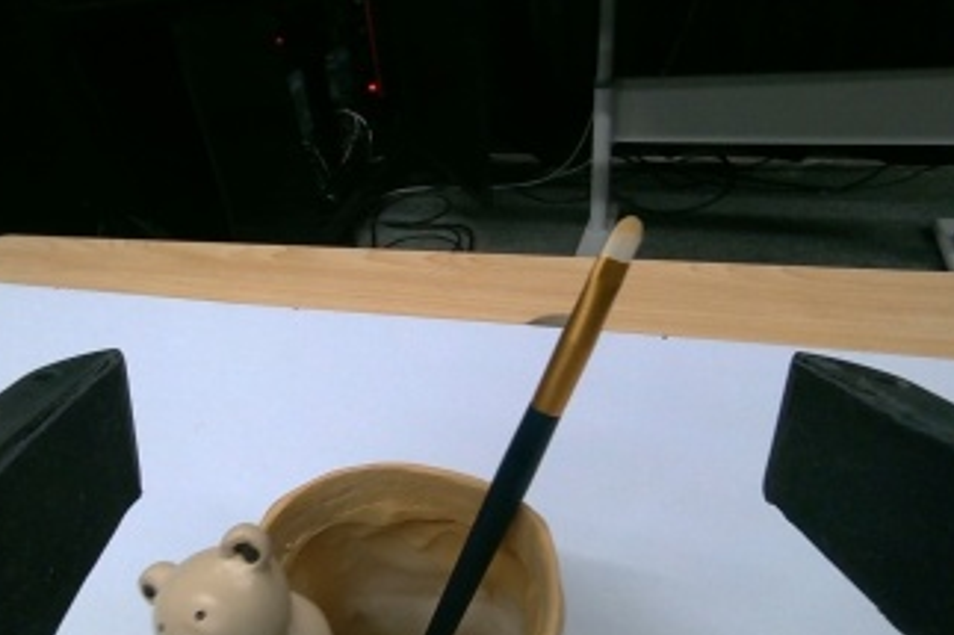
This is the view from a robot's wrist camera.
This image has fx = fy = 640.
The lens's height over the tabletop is 20 centimeters.
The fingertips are 13 centimeters off the tabletop.
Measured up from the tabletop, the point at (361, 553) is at 5 centimeters.
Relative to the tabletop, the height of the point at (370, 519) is 6 centimeters.
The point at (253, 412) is 0 centimeters above the tabletop.
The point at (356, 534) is 6 centimeters above the tabletop.
